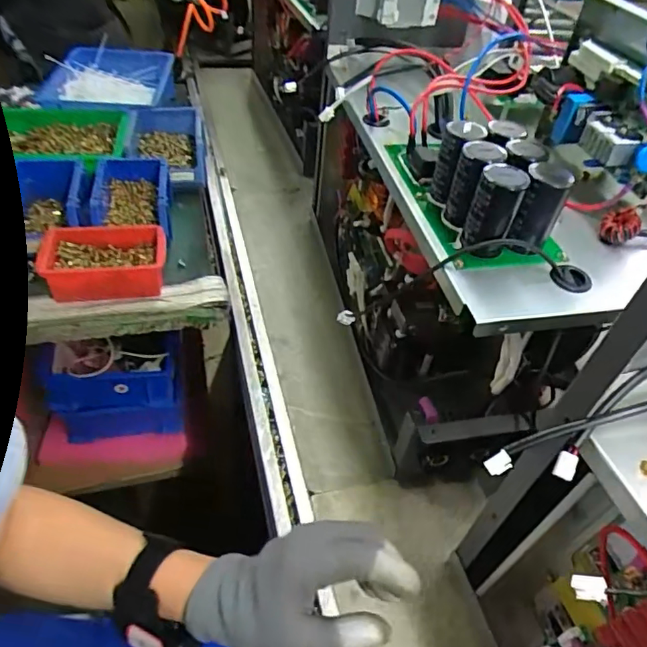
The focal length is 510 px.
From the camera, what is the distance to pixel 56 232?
2.192ft

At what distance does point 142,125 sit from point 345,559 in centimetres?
82.5

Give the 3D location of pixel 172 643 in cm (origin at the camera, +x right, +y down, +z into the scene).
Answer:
(-11.6, 24.5, 39.0)

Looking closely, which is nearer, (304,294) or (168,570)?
(168,570)

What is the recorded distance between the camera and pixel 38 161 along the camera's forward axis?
2.480 feet

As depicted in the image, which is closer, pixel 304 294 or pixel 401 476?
pixel 401 476

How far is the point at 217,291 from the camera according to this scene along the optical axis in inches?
26.91

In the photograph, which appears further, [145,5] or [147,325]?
[145,5]

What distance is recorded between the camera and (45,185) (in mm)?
767

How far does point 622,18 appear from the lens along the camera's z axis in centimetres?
45.5

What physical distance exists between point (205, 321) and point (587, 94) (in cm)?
50.1

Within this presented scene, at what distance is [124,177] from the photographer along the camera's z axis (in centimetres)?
78.9

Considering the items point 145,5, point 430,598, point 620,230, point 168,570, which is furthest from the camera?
point 145,5

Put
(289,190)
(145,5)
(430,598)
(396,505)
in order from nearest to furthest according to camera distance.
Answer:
1. (430,598)
2. (396,505)
3. (289,190)
4. (145,5)

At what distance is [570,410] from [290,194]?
73.6cm

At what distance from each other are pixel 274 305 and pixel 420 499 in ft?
1.086

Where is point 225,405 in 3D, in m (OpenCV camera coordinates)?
(-0.183, 0.153, 0.950)

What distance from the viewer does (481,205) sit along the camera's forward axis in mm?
370

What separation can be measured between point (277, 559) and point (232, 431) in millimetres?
617

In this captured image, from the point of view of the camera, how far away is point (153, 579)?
37.1 cm

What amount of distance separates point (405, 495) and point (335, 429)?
11.1 cm

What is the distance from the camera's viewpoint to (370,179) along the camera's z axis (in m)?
0.583

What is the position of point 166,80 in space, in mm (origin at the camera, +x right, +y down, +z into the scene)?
(-337, -523, 1094)
